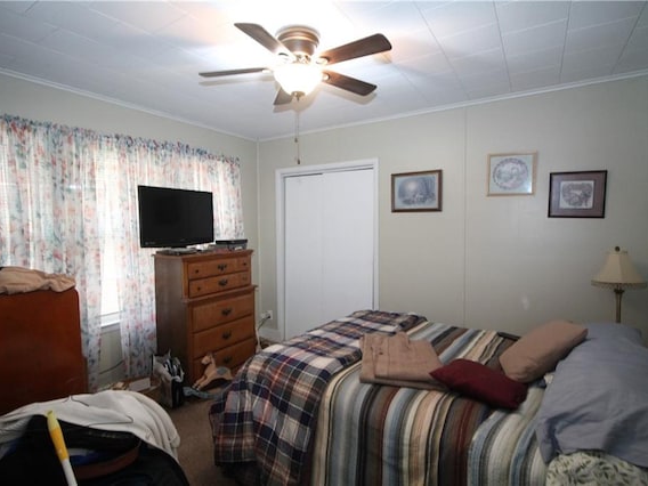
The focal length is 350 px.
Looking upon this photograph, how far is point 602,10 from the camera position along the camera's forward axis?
1.78m

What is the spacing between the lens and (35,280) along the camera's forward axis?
1.91 metres

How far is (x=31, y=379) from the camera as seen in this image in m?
1.82

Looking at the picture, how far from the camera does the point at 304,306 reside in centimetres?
418

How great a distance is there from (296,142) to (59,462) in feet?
11.7

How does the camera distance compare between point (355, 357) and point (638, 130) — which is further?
point (638, 130)

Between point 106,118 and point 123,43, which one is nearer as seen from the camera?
point 123,43

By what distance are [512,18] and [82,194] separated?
3.04 metres

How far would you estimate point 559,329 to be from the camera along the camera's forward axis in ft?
5.96

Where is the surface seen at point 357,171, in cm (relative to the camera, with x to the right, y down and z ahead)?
(35, -75, 375)

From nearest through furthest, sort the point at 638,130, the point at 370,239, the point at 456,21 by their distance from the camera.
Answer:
the point at 456,21 < the point at 638,130 < the point at 370,239

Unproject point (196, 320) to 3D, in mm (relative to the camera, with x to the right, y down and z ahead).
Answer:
(-1066, 643, 2899)

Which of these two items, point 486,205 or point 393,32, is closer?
point 393,32

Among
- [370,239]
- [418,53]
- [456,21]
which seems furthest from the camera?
[370,239]

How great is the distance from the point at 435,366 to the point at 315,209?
103 inches

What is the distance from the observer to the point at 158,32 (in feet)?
6.09

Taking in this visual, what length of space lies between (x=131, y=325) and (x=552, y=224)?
11.6 feet

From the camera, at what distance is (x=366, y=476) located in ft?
4.84

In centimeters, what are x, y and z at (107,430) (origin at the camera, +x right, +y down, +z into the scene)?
(-70, 60, 110)

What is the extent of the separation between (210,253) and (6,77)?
184 centimetres

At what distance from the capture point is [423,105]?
317cm

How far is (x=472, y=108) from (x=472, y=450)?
2.71 m

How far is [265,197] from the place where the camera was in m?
4.33
